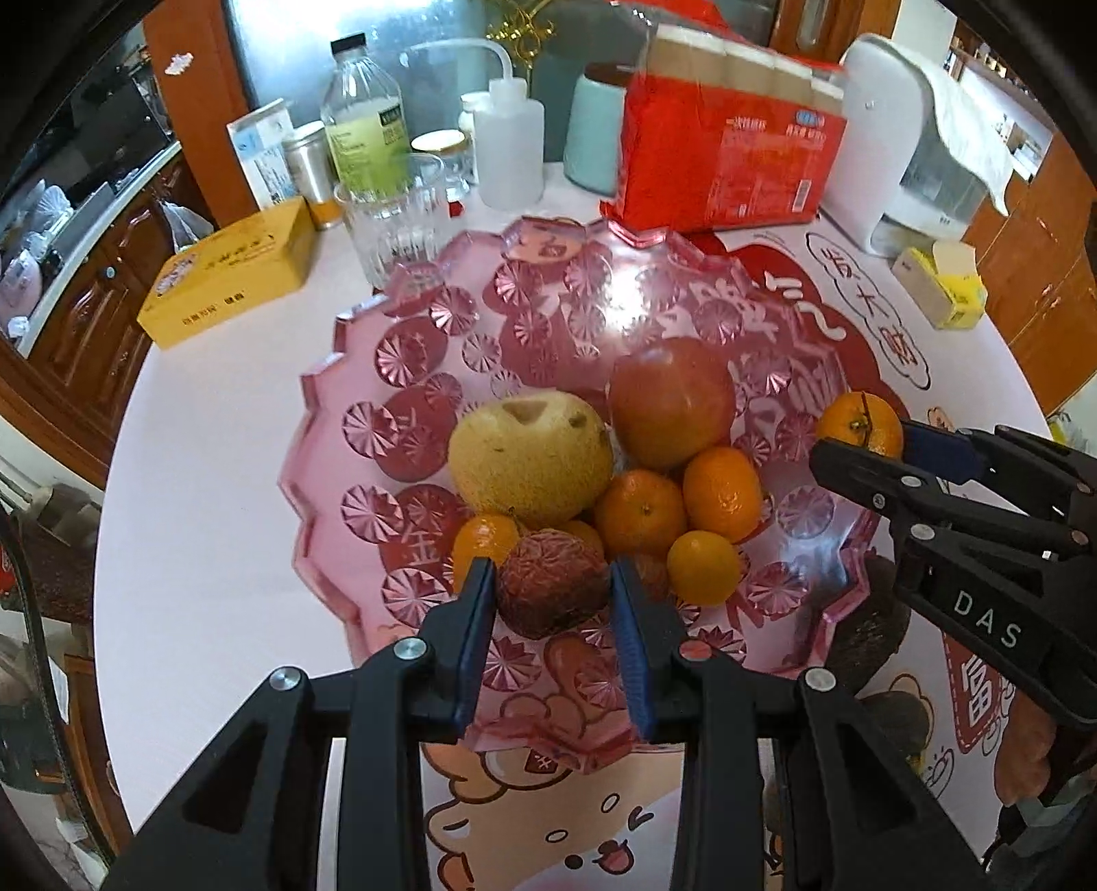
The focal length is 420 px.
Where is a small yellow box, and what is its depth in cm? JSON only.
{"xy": [253, 261], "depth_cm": 25.4}
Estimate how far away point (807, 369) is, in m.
0.20
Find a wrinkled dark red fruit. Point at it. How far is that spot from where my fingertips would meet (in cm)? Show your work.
Where the fingertips would meet: at (545, 574), depth ≈ 13.1 cm
Wrinkled dark red fruit: at (554, 580), depth ≈ 10.7 cm
Forward = object depth - fingertip depth = 10.7 - 13.1 = -2.4 cm
Right of the fingertips ≈ 0.2 cm
Down from the fingertips ≈ -0.5 cm
Total distance = sqrt(forward^2 + right^2 + down^2) = sqrt((-2.4)^2 + 0.2^2 + (-0.5)^2) = 2.5 cm
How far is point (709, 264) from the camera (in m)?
0.22
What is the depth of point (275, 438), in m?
0.24
